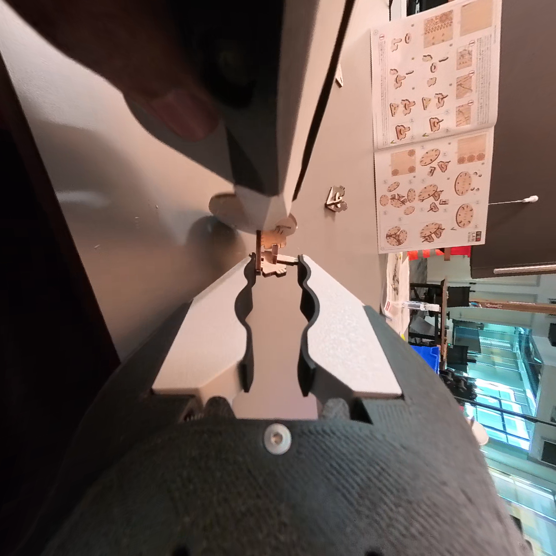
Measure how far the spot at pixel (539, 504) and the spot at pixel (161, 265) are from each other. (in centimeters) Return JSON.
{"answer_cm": 826.3}
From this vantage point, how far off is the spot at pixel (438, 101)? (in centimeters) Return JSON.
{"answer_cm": 36.4}
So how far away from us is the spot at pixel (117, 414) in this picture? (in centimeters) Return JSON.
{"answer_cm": 5.8}
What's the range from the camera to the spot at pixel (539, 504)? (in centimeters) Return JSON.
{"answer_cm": 463.6}
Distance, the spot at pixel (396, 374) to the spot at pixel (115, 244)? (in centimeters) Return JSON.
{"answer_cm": 12.5}
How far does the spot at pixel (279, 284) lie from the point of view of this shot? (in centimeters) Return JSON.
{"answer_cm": 20.8}
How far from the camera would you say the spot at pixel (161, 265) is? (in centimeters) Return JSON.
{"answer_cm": 12.5}
